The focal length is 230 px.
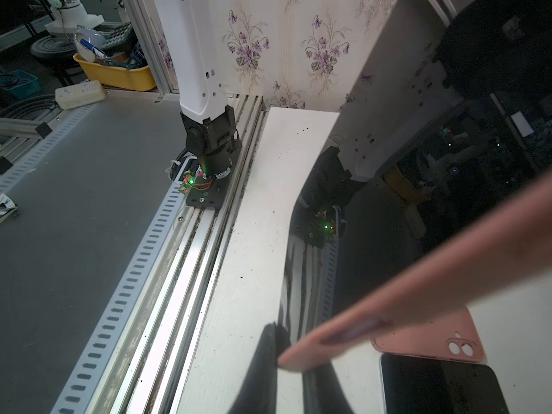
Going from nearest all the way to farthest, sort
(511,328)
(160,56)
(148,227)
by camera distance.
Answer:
1. (511,328)
2. (148,227)
3. (160,56)

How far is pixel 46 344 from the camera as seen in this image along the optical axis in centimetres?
34.2

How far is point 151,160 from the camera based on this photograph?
55.6 centimetres

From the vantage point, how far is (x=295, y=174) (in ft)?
1.708

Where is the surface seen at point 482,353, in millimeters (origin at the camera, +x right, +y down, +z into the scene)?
(287, 190, 307)

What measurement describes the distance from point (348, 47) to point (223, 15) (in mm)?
323

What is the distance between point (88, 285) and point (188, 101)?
317mm

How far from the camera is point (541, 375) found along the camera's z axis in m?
0.293

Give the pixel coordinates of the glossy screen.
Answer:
(400, 215)

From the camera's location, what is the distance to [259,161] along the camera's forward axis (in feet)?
1.788

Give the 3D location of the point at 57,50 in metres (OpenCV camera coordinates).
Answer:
(-1.084, -0.732, 1.218)

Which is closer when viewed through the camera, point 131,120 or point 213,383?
point 213,383

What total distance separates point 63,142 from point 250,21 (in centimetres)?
53.6

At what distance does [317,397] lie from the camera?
0.200 feet

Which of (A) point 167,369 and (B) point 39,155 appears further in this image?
(B) point 39,155

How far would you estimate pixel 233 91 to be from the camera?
2.362ft

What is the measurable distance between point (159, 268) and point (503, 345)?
53.2 cm

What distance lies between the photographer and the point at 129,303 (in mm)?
371
